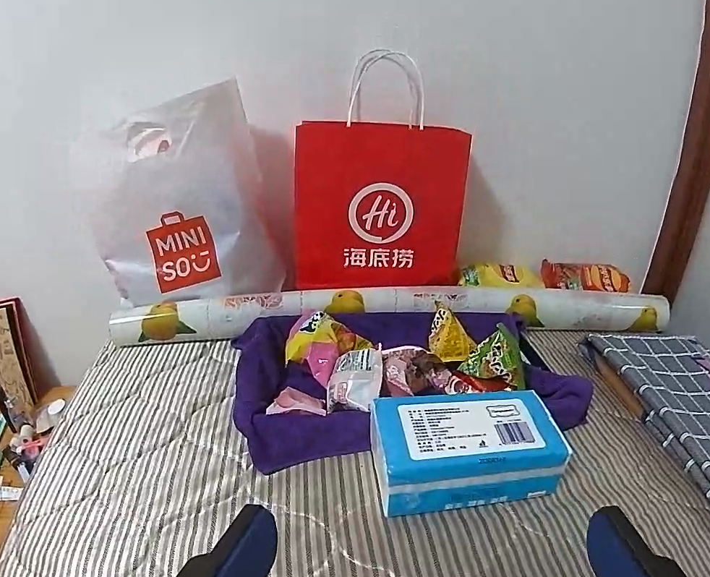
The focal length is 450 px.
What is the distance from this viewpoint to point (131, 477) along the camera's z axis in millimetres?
355

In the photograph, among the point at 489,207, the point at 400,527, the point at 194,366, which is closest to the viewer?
the point at 400,527

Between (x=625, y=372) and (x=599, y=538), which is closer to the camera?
(x=599, y=538)

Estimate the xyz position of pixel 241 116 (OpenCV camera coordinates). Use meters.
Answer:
(-0.152, -0.227, 0.538)

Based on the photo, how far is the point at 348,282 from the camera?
0.63 metres

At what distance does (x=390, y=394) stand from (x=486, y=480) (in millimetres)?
130

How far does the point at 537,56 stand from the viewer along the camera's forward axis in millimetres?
596

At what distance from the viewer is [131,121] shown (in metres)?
0.46

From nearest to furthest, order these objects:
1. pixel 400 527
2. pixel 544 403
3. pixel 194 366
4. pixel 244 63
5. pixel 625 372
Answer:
pixel 400 527 < pixel 544 403 < pixel 625 372 < pixel 194 366 < pixel 244 63

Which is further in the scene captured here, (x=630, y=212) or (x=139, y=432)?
(x=630, y=212)

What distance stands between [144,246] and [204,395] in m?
0.23

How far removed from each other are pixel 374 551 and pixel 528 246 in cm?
60.6

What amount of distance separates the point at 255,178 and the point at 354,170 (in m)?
0.13

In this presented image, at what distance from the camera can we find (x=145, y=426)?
0.42 m

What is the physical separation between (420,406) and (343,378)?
0.08 meters

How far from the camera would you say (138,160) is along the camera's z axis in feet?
1.59

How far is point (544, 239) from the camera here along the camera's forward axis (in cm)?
73.9

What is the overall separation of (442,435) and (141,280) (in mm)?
449

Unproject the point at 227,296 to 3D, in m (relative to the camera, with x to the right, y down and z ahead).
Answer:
(-0.168, 0.005, 0.571)

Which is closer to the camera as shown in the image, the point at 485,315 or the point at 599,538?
the point at 599,538

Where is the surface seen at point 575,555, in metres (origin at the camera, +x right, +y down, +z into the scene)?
(0.170, 0.205, 0.269)

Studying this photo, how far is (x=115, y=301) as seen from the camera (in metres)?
0.72

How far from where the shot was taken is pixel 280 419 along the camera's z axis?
377 millimetres
